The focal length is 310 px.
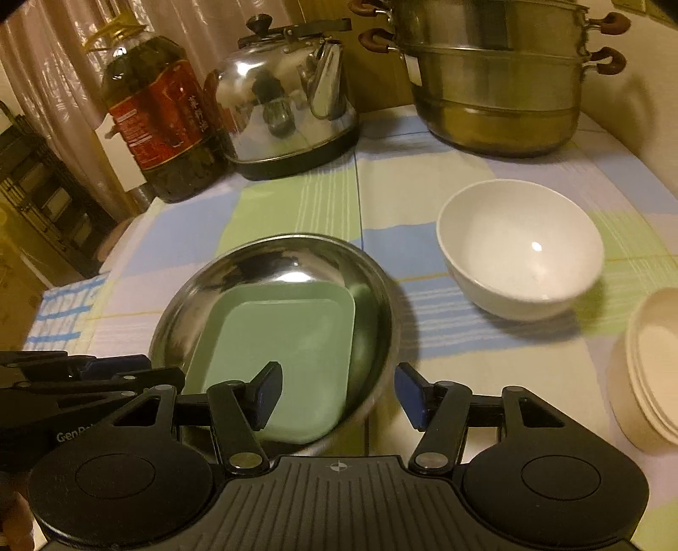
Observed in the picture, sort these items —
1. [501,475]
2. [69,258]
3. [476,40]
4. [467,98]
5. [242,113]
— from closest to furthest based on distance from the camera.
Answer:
[501,475]
[476,40]
[467,98]
[242,113]
[69,258]

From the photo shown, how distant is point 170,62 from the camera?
0.33m

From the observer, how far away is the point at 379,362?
0.20 meters

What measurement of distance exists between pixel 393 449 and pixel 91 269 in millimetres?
2166

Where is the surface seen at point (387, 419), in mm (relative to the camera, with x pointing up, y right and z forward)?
(-85, 34, 199)

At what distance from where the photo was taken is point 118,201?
1.69 m

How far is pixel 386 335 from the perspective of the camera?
215 millimetres

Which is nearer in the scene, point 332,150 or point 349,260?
point 349,260

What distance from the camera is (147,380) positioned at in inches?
6.27

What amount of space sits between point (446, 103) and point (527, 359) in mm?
314

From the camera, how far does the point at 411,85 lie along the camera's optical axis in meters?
0.37

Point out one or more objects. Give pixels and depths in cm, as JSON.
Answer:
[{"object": "white bowl", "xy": [521, 250], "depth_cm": 22.6}, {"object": "green square plate", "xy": [288, 339], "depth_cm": 26.0}, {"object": "round steel plate", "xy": [190, 296], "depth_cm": 28.1}]

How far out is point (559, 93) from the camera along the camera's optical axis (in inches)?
9.86

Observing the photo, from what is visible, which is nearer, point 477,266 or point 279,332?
point 477,266

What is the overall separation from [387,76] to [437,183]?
29.8 cm

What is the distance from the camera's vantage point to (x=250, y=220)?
39.1 centimetres

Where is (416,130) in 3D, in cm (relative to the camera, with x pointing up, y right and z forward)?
(25.8, 12.6, 44.4)

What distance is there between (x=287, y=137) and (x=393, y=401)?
0.36 m
